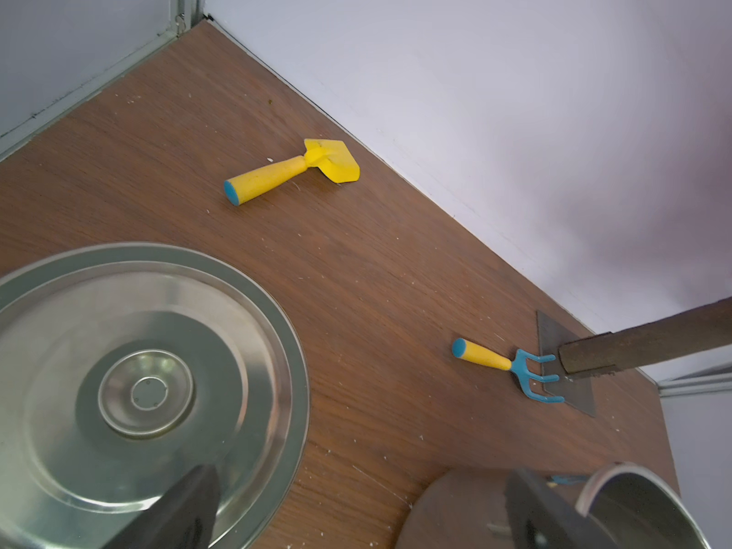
From the camera's viewpoint, is the point at (526, 160) closer in than the point at (428, 509)? Write 1 for yes and 0 for no.
0

Need depth of the point at (445, 468) from the camera. [centimetres]
35.7

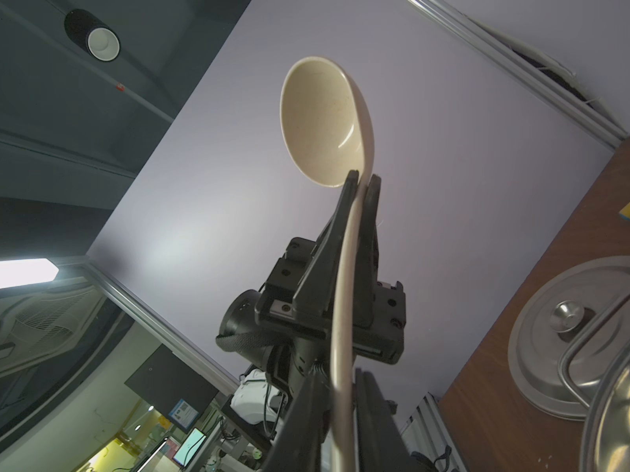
From the camera's viewpoint, is the point at (259, 23) closer in than the point at (542, 271)? Write 1 for yes and 0 for no.
0

Need depth of the point at (345, 39) from the camera. [centimetres]
70.0

